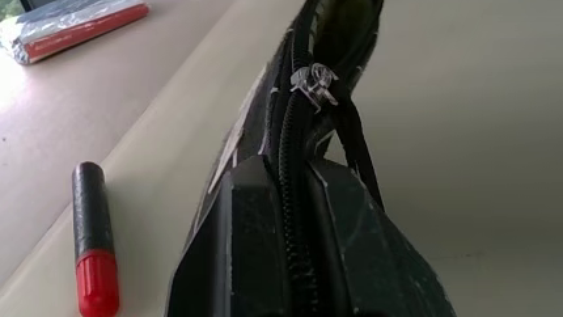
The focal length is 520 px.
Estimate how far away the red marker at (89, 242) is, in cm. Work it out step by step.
Real size ~ 1.7 cm
Edges: (75, 243), (112, 241)
Apparent size = sqrt((112 - 75)**2 + (243 - 241)**2) = 37 px
Depth = focal length * real size / apparent size = 520 * 1.7 / 37 = 23.9 cm
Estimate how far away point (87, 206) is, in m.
0.265
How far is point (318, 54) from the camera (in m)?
0.135
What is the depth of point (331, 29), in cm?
13.8
